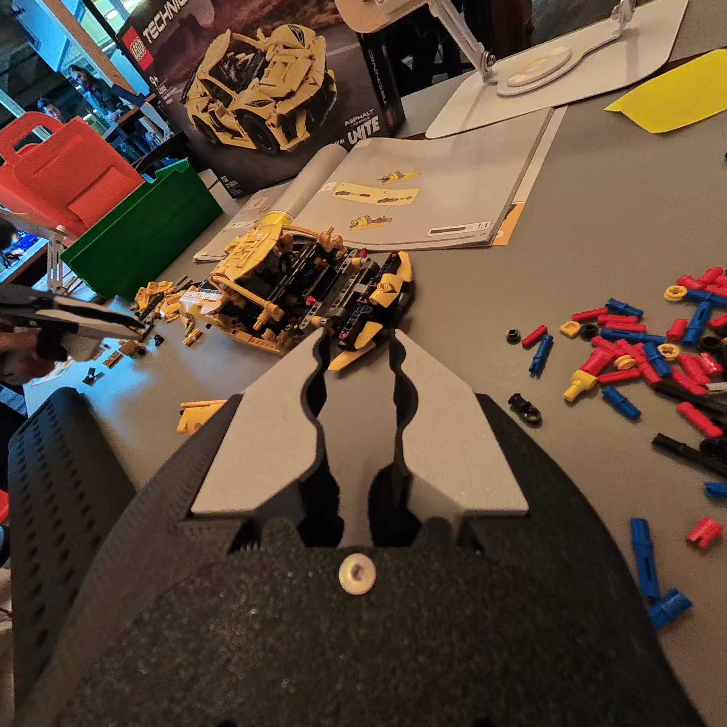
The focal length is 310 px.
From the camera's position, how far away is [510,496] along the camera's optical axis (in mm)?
65

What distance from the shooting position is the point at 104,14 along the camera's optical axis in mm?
4138

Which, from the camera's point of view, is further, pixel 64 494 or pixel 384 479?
pixel 64 494

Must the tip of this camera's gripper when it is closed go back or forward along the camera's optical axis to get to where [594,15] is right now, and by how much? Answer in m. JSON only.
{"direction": "forward", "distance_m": 1.760}

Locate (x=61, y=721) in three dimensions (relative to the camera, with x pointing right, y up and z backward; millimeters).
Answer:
(-36, -43, -37)

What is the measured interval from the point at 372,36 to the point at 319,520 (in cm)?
53.5

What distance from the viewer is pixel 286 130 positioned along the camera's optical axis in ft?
1.585

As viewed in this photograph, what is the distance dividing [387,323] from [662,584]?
182 millimetres

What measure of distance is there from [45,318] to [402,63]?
2.351 meters

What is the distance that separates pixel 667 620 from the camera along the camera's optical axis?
97mm

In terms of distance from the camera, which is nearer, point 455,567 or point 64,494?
point 455,567

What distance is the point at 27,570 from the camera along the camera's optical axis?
230mm

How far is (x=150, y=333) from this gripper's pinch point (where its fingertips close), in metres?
0.432

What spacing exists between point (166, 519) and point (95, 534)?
0.238m

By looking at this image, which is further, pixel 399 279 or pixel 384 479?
pixel 399 279

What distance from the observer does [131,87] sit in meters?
3.943

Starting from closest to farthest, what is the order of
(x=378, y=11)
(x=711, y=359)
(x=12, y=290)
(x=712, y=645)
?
(x=712, y=645) → (x=711, y=359) → (x=378, y=11) → (x=12, y=290)

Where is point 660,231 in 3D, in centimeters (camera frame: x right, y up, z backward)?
(17.1, 7.6, -17.6)

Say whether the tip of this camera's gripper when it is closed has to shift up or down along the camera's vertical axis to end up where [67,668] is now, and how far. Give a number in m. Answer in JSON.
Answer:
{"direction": "down", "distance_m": 0.058}

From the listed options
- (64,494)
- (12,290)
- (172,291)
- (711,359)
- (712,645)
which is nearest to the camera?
(712,645)

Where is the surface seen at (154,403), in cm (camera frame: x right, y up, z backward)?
(-22.4, -4.3, -32.8)

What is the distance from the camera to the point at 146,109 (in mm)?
2740

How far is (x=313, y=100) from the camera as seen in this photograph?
0.433 meters

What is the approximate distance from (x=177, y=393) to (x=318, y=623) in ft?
1.093

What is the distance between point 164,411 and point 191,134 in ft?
1.769

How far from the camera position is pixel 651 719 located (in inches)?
1.44

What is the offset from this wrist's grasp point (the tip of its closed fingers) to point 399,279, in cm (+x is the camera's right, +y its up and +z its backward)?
(2.6, 4.4, -6.4)
